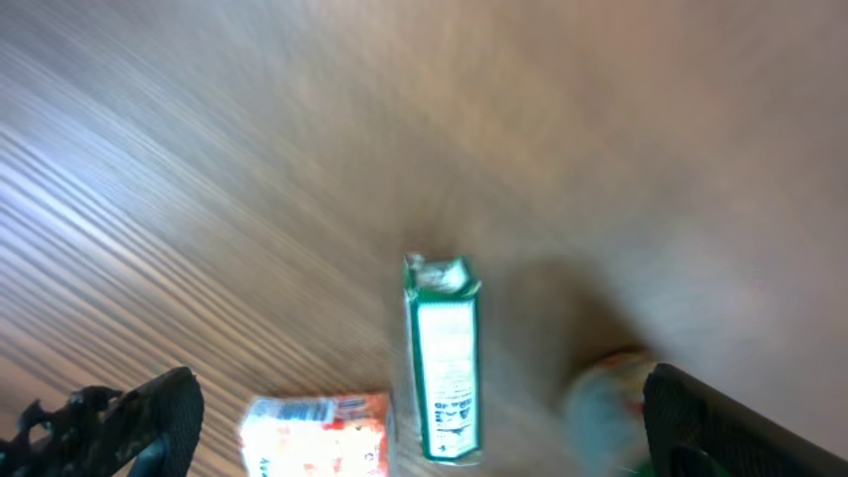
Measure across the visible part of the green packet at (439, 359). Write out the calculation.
Actual size ≈ 2.6 cm
Endpoints: (410, 360), (478, 359)
Size in pixels = √((478 - 410)² + (360 - 359)²) = 68 px
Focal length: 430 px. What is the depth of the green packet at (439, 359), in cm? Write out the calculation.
Distance = focal length × actual size / size in pixels = 430 × 2.6 / 68 = 16.4 cm
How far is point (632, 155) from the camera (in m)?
0.16
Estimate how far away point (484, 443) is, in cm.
22.2
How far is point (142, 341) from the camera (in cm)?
20.2
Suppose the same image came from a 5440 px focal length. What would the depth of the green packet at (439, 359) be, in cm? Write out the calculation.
Distance = focal length × actual size / size in pixels = 5440 × 2.6 / 68 = 208.0 cm
